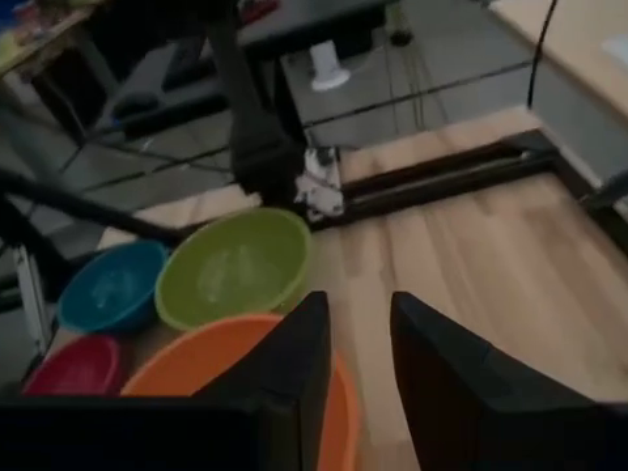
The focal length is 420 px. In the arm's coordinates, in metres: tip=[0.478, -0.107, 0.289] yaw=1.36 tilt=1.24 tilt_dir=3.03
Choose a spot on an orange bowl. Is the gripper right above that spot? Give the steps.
Orange bowl: at (196, 366)
Spot straight below the gripper: below the picture
Error right in the picture ≈ -0.189 m
Error up in the picture ≈ 0.153 m
Picture right, in the arm's axes = (cos(yaw), sin(yaw)) = (cos(1.36), sin(1.36)) = (0.209, 0.978)
Picture up, in the arm's axes = (-sin(yaw), cos(yaw)) = (-0.978, 0.209)
Move = error right * picture right + error up * picture up = -0.189 * (0.209, 0.978) + 0.153 * (-0.978, 0.209) = (-0.189, -0.153) m
Target = tip + move = (0.478, -0.107) + (-0.189, -0.153) = (0.289, -0.260) m
Distance to move = sqrt((-0.189)^2 + (-0.153)^2) = 0.243 m
Lined up (within 0.02 m)? 0.243 >= 0.02, so no
